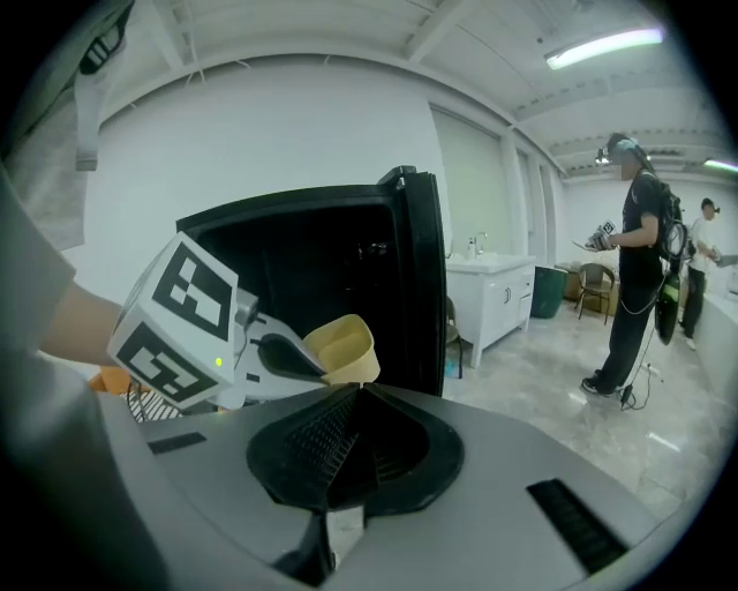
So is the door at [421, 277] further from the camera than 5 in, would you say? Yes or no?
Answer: yes
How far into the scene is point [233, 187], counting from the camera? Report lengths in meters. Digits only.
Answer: 0.834
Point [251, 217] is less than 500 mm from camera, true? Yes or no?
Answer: yes
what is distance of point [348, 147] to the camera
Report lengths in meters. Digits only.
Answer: 1.018
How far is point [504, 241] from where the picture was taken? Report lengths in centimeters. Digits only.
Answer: 202.9
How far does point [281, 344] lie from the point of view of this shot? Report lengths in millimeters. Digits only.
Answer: 182
